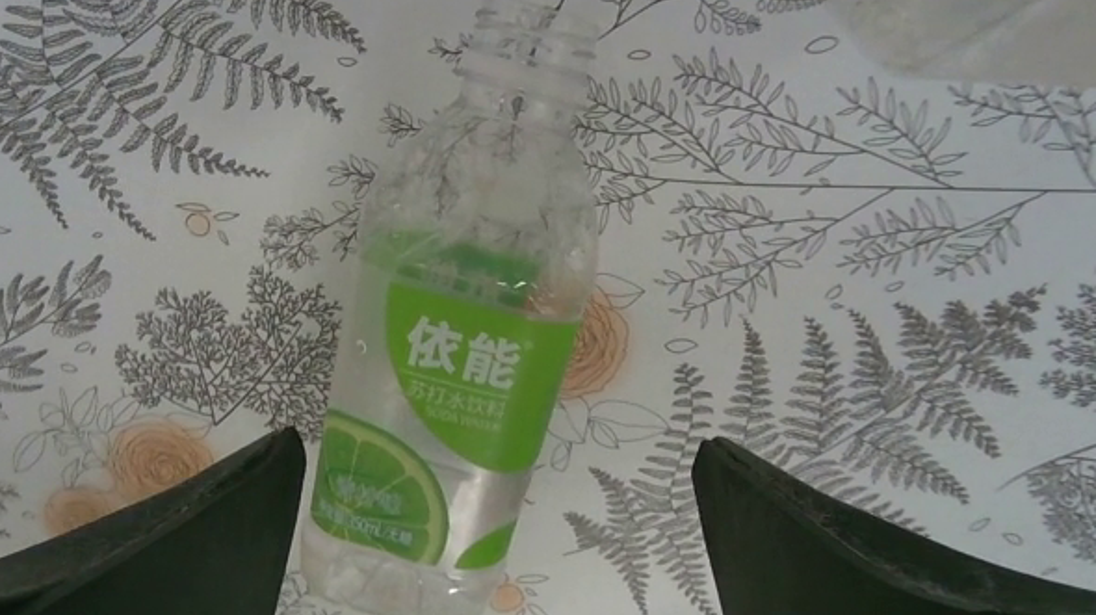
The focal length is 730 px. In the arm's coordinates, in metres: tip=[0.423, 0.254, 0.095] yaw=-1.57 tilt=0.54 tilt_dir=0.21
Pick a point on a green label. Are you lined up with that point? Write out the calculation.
Green label: pixel (478, 368)
Going straight down, the gripper lands at: (511, 401)
Error right in the picture ≈ -0.008 m
Error up in the picture ≈ 0.009 m
Picture right, in the arm's axes = (cos(yaw), sin(yaw)) = (cos(-1.57), sin(-1.57)) = (0.001, -1.000)
Picture up, in the arm's axes = (-sin(yaw), cos(yaw)) = (1.000, 0.001)
Move = error right * picture right + error up * picture up = -0.008 * (0.001, -1.000) + 0.009 * (1.000, 0.001) = (0.009, 0.008) m
New position = tip + move = (0.423, 0.254) + (0.009, 0.008) = (0.432, 0.262) m
Distance to move = sqrt(0.009^2 + 0.008^2) = 0.012 m
Lined up (within 0.02 m)? 0.012 < 0.02, so yes
